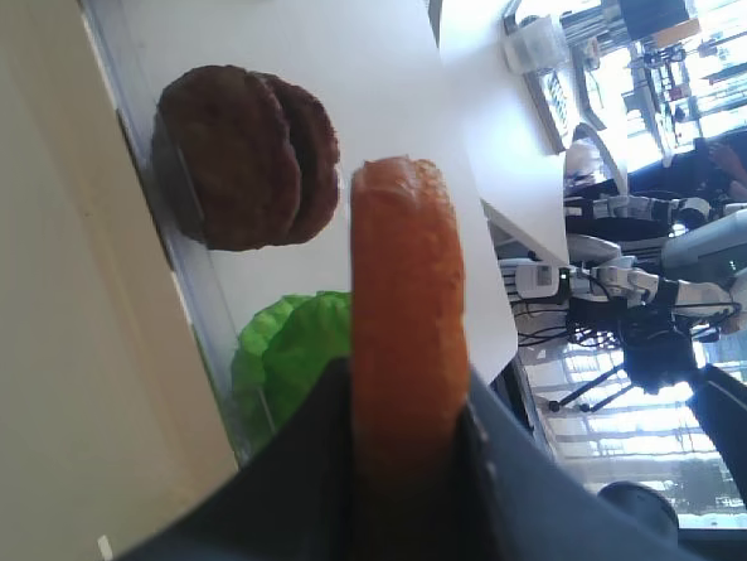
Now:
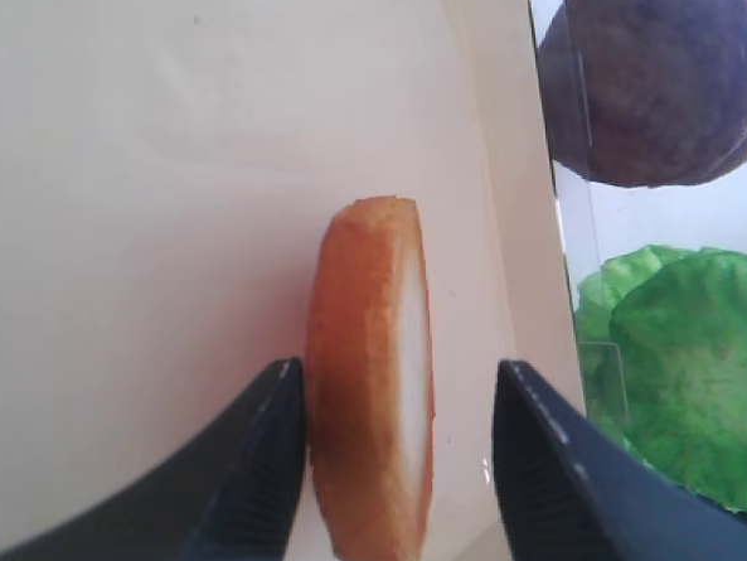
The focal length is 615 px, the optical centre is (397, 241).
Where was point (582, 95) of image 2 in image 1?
[188, 179]
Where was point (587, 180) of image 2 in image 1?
[207, 249]
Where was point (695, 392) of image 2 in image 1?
hidden
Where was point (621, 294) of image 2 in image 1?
[269, 341]
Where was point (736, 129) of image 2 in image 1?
[287, 196]
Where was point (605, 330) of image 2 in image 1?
[262, 374]
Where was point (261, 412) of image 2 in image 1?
on the gripper
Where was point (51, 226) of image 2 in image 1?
out of view
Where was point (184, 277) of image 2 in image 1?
out of view
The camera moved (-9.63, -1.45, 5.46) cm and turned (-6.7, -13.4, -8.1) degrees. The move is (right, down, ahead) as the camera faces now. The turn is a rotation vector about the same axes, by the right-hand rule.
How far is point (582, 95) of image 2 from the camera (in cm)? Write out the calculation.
Match in image 1: (188, 179)
Lens distortion: small
Without the rotation = (188, 179) rotated by (6.7, 13.4, 8.1) degrees = (352, 92)
Shift in x = 352 - 582 = -230 px
Pixels from centre = 352 - 397 = -45 px
Depth = (focal length * move right - pixels from centre * move ahead) / shift = (615 * (-9.63) - (-45) * 5.46) / (-230) = (-5922.45 - (-245.7)) / (-230) = -5676.75 / (-230) = 24.7 cm
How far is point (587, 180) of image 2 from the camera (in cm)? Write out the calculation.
Match in image 1: (207, 249)
Lens distortion: small
Without the rotation = (207, 249) rotated by (6.7, 13.4, 8.1) degrees = (361, 162)
Shift in x = 361 - 587 = -226 px
Pixels from centre = 361 - 397 = -36 px
Depth = (focal length * move right - pixels from centre * move ahead) / shift = (615 * (-9.63) - (-36) * 5.46) / (-226) = (-5922.45 - (-196.56)) / (-226) = -5725.89 / (-226) = 25.3 cm
